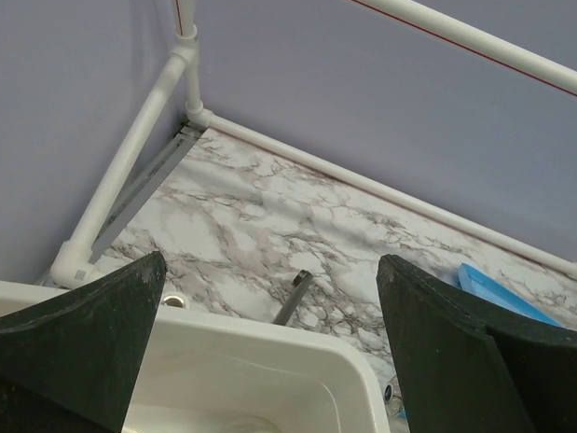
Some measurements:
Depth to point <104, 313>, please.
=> 0.099 m
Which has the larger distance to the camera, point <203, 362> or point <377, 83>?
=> point <377, 83>
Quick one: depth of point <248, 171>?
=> 0.681 m
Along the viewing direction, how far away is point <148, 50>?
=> 0.508 m
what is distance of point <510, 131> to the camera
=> 0.619 m
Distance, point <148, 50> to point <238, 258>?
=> 0.319 m
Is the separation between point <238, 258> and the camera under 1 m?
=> yes
